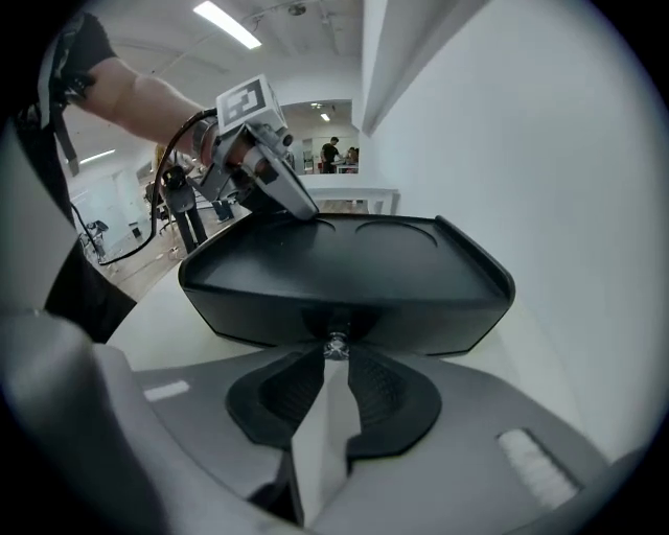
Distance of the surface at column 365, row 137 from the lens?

around 201.1 centimeters

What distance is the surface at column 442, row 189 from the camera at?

around 38.3 centimeters

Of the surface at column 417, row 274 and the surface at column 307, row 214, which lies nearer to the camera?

the surface at column 417, row 274

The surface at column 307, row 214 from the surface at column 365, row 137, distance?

around 269.5 centimeters

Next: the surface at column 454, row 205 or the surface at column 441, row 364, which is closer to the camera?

the surface at column 441, row 364

